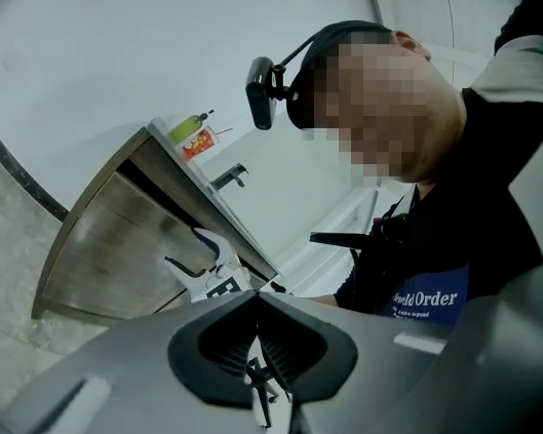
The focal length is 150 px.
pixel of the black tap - (229, 174)
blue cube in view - NO
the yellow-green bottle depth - 19 inches
